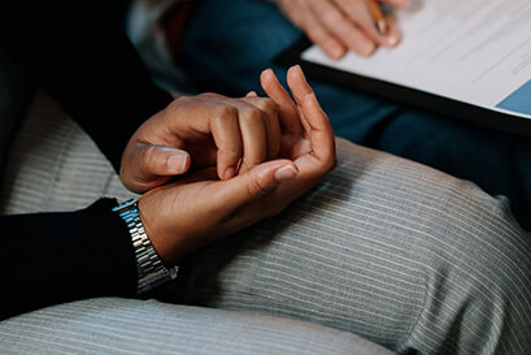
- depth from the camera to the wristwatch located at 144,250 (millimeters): 823
